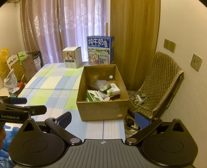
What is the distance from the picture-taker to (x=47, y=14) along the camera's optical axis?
1158mm

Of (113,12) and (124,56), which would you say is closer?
(113,12)

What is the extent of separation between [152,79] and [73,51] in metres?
0.800

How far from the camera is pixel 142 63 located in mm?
997

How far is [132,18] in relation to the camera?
27.60 inches

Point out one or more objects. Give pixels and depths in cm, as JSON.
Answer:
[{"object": "worktop", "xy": [51, 82], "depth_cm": 70.6}, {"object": "cardboard box", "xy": [102, 110], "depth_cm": 39.7}, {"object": "white medicine box", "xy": [113, 89], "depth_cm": 52.9}, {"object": "quilted chair", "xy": [161, 82], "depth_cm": 72.4}, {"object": "curtains", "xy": [72, 30], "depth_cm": 144.8}, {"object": "green-and-white carton", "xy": [93, 95], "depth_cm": 47.6}]

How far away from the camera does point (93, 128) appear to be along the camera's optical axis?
1.370 ft

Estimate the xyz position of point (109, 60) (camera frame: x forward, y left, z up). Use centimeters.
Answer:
(81.5, -5.5, 25.2)

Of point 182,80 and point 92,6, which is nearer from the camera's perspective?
point 182,80

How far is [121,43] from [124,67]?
0.269 m

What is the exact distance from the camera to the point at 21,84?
1046 millimetres

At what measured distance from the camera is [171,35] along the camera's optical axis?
0.574 m

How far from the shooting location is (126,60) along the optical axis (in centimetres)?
98.2

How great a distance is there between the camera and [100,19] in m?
1.337

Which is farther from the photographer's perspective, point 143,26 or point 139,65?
point 139,65

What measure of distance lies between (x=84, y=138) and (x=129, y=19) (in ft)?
3.225

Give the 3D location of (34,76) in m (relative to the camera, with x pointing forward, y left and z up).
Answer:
(0.794, 0.677, 0.131)

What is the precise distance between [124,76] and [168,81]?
1.816ft
